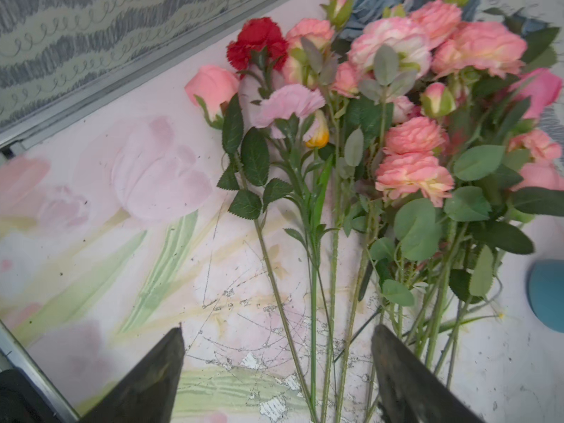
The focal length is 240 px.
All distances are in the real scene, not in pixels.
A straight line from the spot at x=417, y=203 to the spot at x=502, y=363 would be 29.1 centimetres long.
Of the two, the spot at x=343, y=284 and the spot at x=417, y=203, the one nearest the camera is the spot at x=417, y=203.
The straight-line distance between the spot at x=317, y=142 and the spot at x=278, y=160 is 5.0 centimetres.
